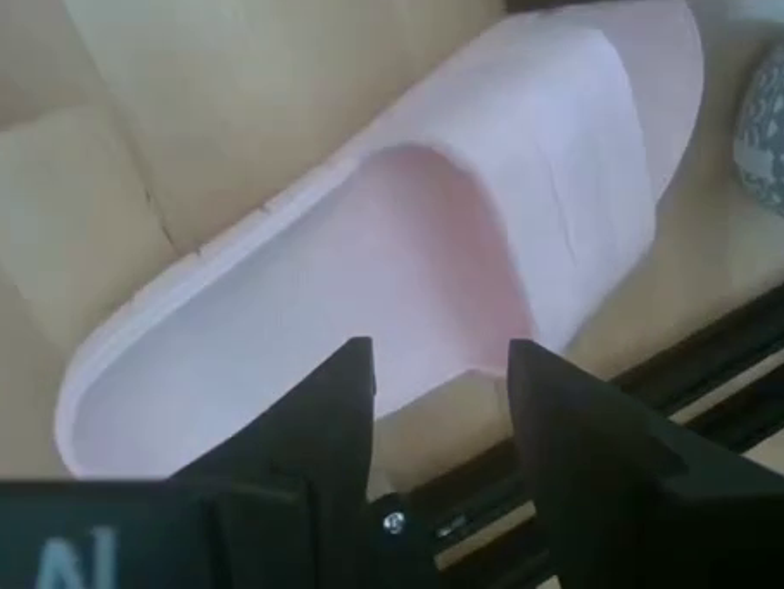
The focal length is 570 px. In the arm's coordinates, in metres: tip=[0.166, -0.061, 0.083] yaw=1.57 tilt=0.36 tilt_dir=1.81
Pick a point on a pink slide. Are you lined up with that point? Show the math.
Pink slide: at (384, 235)
Spot straight below the gripper: (340, 269)
Gap right in the image: about 0.013 m
Gap up in the image: about 0.011 m
Image right, in the arm's axes = (cos(yaw), sin(yaw)) = (cos(1.57), sin(1.57)) = (0.001, 1.000)
Image up, in the arm's axes = (-sin(yaw), cos(yaw)) = (-1.000, 0.001)
Move = gap right * image right + gap up * image up = 0.013 * (0.001, 1.000) + 0.011 * (-1.000, 0.001) = (-0.011, 0.013) m
Target = tip + move = (0.166, -0.061) + (-0.011, 0.013) = (0.155, -0.048) m
Length of the move = sqrt((-0.011)^2 + 0.013^2) = 0.017 m
Lined up (within 0.02 m)? 0.017 < 0.02, so yes
